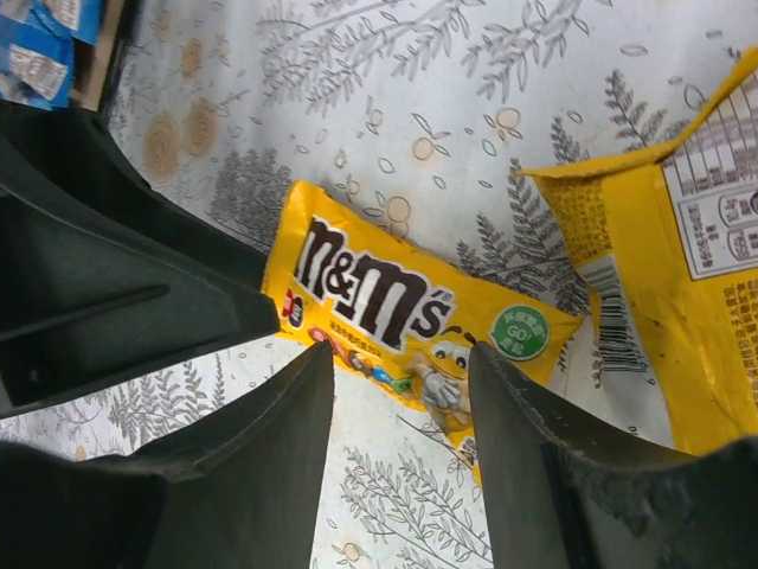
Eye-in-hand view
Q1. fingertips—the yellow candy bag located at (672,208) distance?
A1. 8.0 centimeters from the fingertips.

